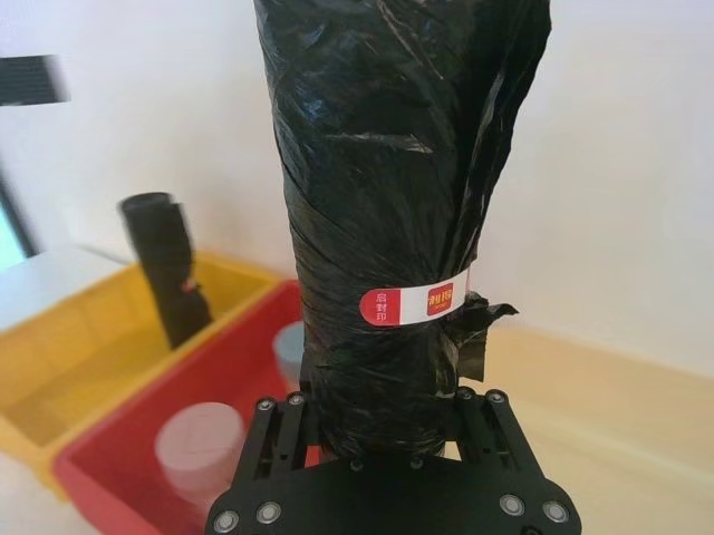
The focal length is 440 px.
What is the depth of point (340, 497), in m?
0.103
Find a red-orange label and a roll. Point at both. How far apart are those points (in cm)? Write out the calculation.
Red-orange label: at (413, 302), depth ≈ 9.9 cm
Roll: at (402, 167), depth ≈ 8.1 cm
Gap in the image plane ≈ 2.7 cm
Depth gap = 9.9 − 8.1 = 1.8 cm
Distance = √(gap in the image plane² + depth gap²) = √(2.7² + 1.8²) = 3.2 cm
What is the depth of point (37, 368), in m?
0.415
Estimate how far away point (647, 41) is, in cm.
21.7
